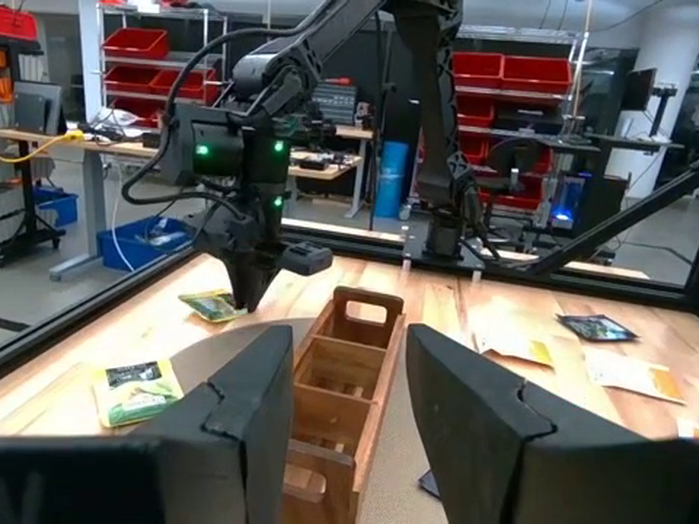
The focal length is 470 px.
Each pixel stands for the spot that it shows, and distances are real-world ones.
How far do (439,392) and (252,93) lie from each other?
425 millimetres

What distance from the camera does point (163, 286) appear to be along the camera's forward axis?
585 mm

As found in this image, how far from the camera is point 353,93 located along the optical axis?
381.4 cm

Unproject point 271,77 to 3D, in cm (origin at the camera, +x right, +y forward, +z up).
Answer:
(-7.6, 45.0, 17.7)

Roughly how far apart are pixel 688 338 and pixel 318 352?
1.632ft

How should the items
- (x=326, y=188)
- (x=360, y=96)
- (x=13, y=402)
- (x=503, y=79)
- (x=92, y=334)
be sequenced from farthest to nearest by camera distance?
(x=326, y=188), (x=360, y=96), (x=503, y=79), (x=92, y=334), (x=13, y=402)

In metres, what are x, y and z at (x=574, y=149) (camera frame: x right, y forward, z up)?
(1.652, 3.626, 0.834)

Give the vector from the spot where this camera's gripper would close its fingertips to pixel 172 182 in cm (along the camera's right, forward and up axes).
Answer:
(-16.5, 31.5, 9.4)

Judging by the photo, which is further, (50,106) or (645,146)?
(645,146)

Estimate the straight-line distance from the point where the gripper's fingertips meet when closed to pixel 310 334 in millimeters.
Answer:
306

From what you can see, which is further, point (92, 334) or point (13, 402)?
point (92, 334)

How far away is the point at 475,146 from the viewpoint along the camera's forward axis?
12.244 ft

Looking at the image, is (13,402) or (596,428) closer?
(596,428)

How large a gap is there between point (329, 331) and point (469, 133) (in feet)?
11.476

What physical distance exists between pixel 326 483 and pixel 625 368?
40.3cm

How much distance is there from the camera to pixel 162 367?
1.345 feet

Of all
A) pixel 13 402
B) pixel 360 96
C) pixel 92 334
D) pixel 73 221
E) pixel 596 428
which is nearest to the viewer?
pixel 596 428

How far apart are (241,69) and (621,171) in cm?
436.5

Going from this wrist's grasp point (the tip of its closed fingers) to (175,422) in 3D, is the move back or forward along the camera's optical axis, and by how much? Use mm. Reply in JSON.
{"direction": "back", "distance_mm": 49}

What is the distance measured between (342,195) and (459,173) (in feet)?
11.773

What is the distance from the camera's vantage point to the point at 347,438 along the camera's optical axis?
33.6 cm

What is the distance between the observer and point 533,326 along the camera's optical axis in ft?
1.973

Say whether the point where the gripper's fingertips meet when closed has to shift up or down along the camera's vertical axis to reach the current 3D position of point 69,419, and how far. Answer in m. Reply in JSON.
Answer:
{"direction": "down", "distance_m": 0.099}

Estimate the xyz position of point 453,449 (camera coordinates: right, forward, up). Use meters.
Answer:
(0.017, 0.081, -0.032)

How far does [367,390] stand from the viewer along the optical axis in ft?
1.341

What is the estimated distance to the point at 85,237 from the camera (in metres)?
3.054

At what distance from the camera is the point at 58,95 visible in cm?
222.9
